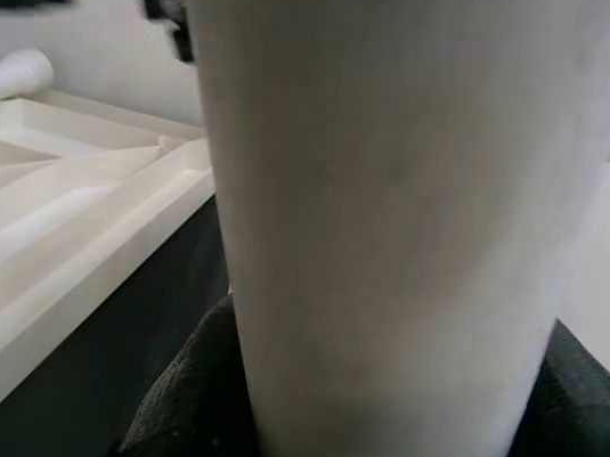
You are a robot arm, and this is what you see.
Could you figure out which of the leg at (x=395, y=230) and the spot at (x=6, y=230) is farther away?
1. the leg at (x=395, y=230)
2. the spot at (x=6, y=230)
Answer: 2
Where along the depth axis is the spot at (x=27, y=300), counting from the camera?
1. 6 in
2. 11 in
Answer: 2
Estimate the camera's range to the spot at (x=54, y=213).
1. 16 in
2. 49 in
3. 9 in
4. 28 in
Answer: 1
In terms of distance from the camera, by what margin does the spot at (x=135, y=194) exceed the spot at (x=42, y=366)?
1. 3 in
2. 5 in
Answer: 2
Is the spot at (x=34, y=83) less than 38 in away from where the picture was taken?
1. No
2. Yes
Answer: 2
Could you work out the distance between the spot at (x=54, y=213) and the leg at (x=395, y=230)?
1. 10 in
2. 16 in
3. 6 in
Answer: 2
